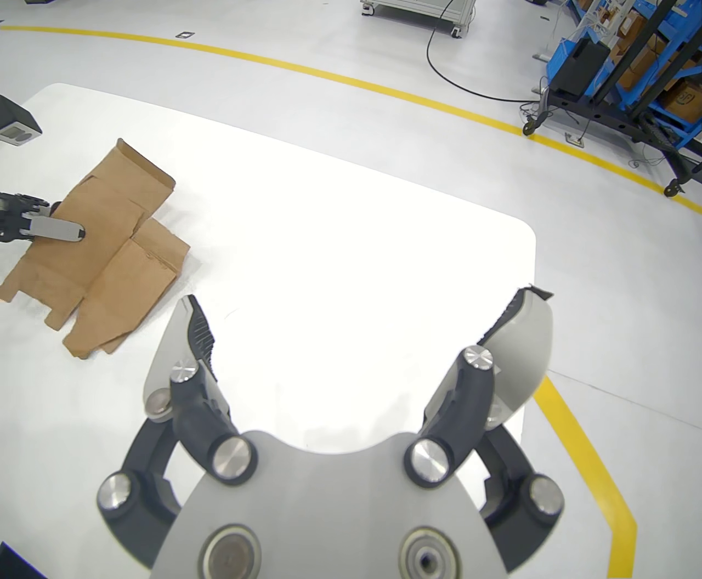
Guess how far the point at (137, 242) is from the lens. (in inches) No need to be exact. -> 12 inches
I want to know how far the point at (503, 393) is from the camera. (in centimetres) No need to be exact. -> 8 centimetres
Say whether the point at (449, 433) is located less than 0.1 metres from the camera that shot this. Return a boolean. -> True
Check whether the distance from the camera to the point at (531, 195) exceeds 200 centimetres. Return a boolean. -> False
